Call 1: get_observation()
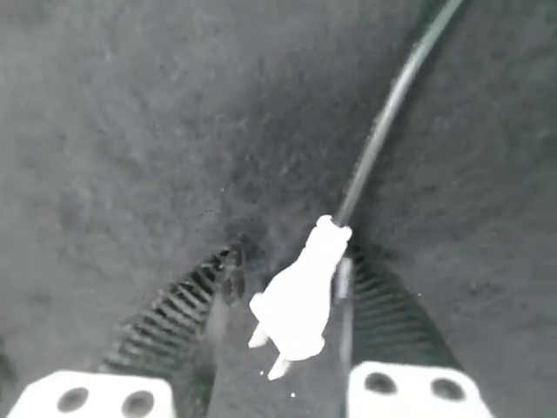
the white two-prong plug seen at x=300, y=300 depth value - 0.110 m
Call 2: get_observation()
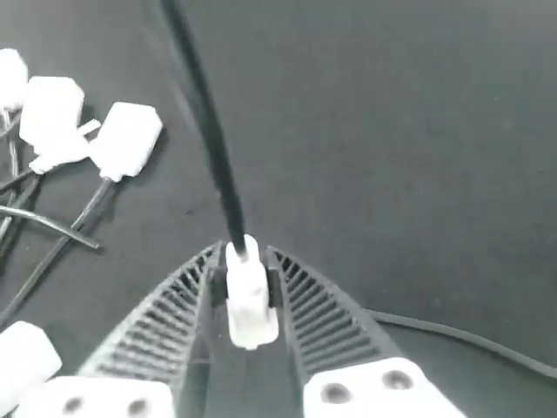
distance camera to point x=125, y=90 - 0.310 m
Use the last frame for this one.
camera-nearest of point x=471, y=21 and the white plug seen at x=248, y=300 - the white plug seen at x=248, y=300
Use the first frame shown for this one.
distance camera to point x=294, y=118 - 0.105 m
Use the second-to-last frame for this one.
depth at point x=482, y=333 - 0.131 m
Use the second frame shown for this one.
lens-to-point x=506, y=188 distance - 0.253 m
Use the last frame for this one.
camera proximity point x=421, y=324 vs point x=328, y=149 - point x=421, y=324
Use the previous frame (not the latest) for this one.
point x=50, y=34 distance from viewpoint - 0.101 m
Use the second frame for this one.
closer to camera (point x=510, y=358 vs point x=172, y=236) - point x=510, y=358
